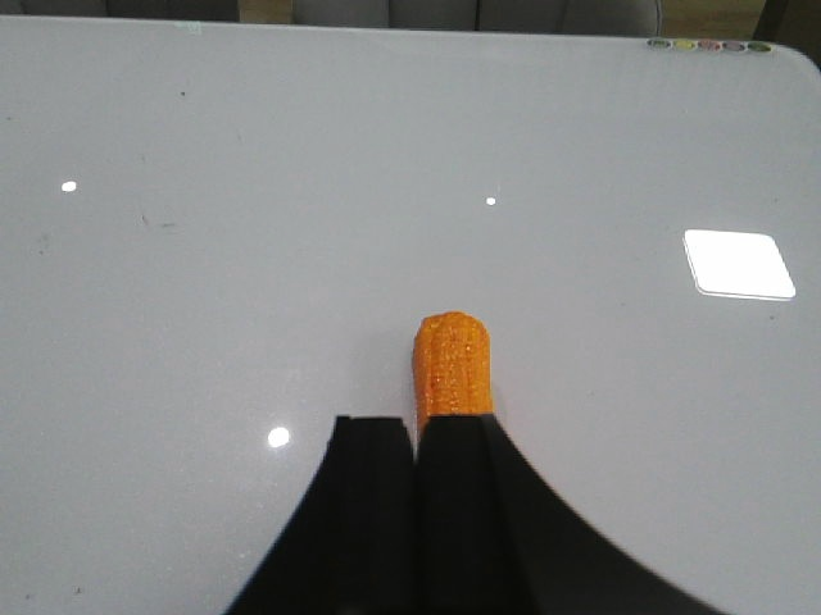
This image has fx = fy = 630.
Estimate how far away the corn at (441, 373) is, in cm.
35.8
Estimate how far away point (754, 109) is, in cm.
63.8
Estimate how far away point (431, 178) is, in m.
0.550
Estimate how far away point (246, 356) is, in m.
0.408
